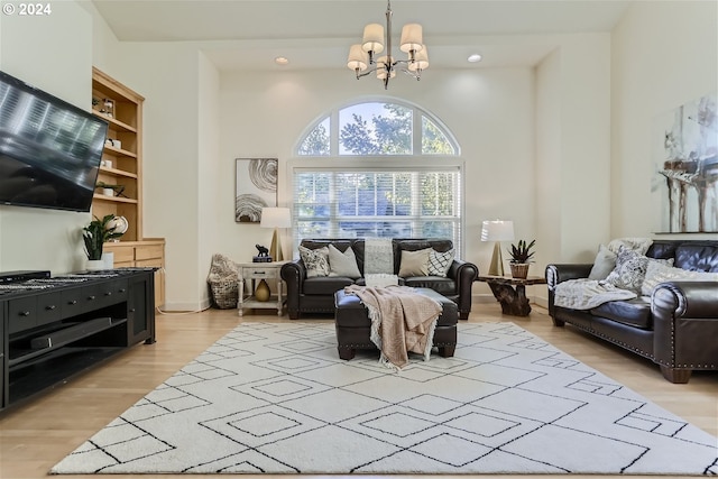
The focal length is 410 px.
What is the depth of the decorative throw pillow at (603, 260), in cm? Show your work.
Edges: (605, 245), (592, 279)
Actual span: about 37.6 cm
Span in pixels = sqrt((605 - 592)^2 + (279 - 245)^2) = 36 px
Distance from the camera = focal length * actual span / span in pixels = 410 * 37.6 / 36 = 428.2 cm
